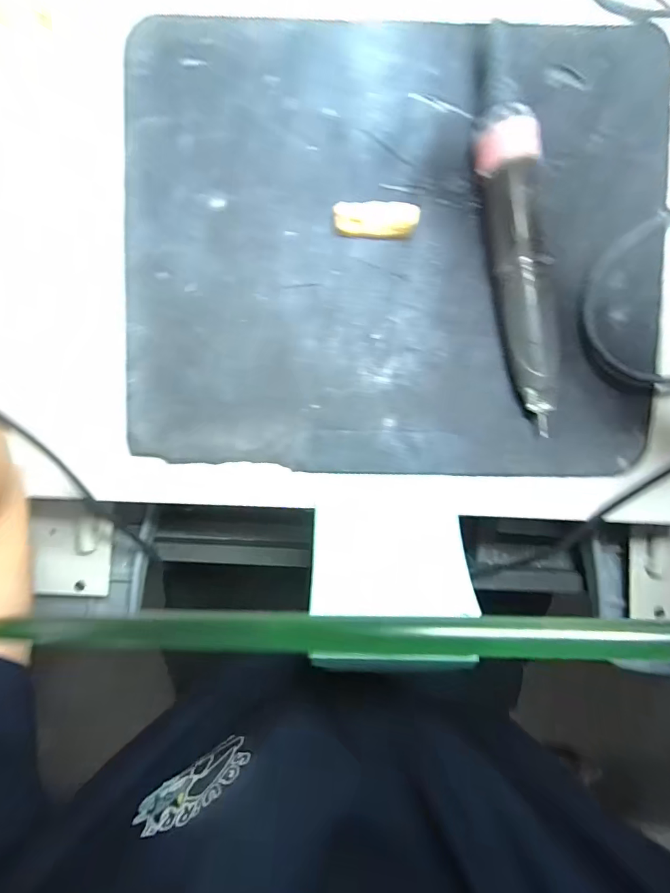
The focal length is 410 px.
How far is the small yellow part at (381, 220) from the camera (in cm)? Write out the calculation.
Opposite edges: (332, 217), (419, 222)
Actual span ~ 4.6 cm
Span in the image = sqrt((419 - 332)**2 + (222 - 217)**2) = 87 px
Distance = focal length * actual span / span in the image = 410 * 4.6 / 87 = 21.7 cm
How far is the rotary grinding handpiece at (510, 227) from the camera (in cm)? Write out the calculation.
Opposite edges: (497, 22), (535, 428)
Actual span ~ 21.1 cm
Span in the image = sqrt((535 - 497)**2 + (428 - 22)**2) = 408 px
Distance = focal length * actual span / span in the image = 410 * 21.1 / 408 = 21.2 cm
